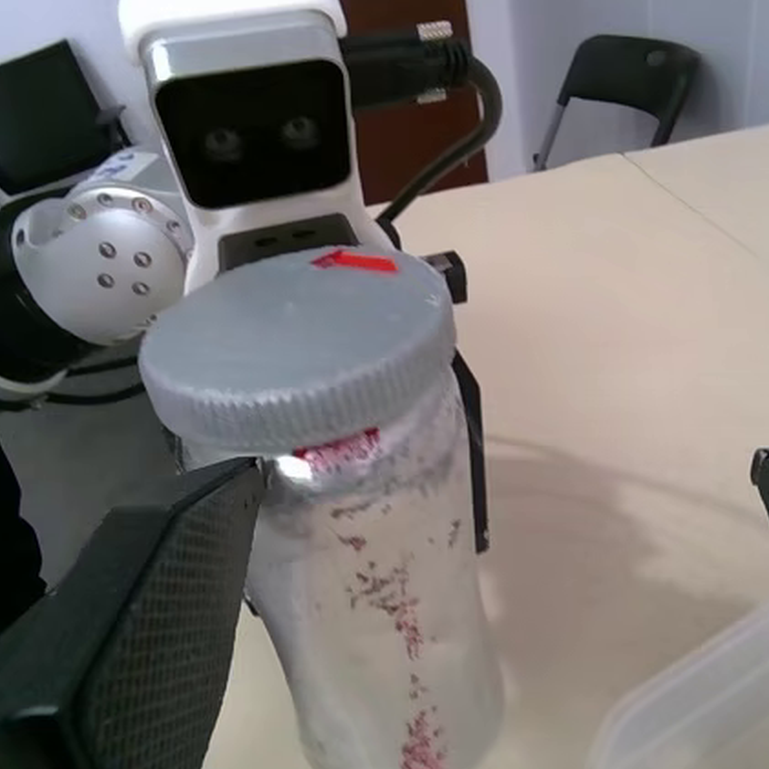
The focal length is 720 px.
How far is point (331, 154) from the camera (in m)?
0.17
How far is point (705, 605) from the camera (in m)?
0.27
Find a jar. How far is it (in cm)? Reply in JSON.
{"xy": [364, 589], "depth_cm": 11.8}
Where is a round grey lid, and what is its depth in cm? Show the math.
Pixel: (311, 347)
Opposite edges: (146, 384), (452, 316)
Size in the image = √((452 - 146)² + (384 - 316)²) = 313 px
True size ≈ 4.7 cm
Depth = focal length × true size / size in the image = 720 × 4.7 / 313 = 10.8 cm
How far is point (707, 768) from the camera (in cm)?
22.0
